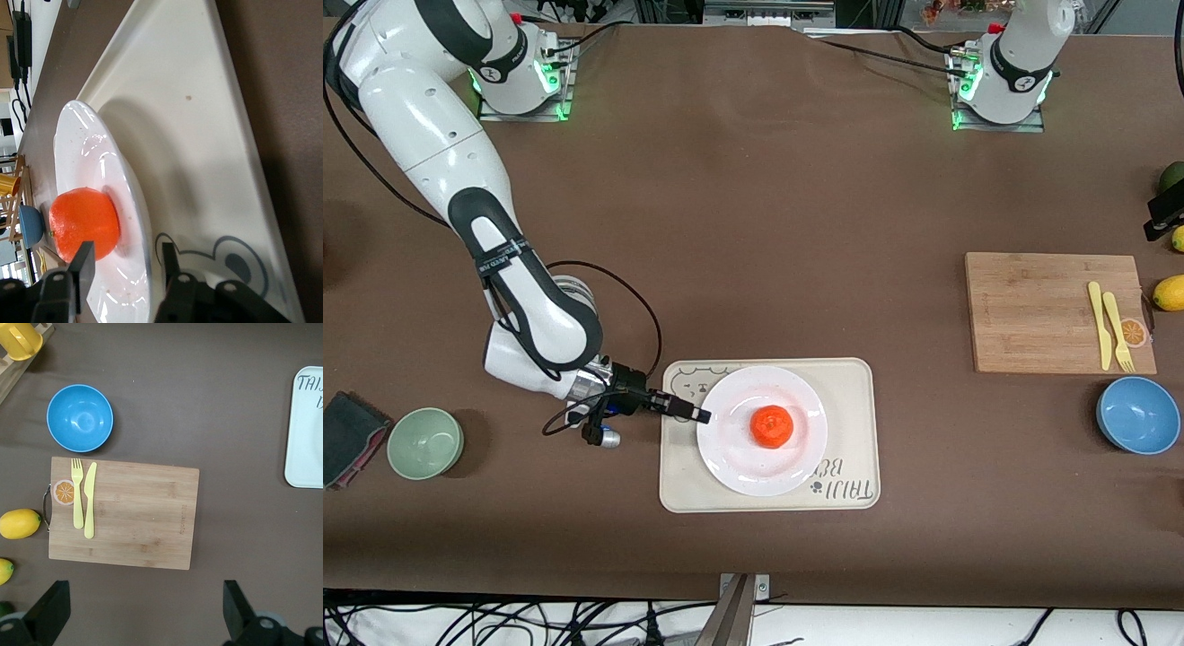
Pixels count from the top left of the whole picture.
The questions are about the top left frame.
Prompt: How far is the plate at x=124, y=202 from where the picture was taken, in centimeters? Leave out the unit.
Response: 22.8

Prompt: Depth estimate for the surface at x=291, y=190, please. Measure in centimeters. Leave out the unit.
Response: 11.6

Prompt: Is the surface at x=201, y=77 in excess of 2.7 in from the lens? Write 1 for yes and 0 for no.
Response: 1

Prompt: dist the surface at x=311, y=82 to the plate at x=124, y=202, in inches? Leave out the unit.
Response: 6.6

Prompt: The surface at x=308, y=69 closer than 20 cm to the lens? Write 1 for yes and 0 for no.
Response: 1

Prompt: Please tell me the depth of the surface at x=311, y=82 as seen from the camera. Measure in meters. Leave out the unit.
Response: 0.103

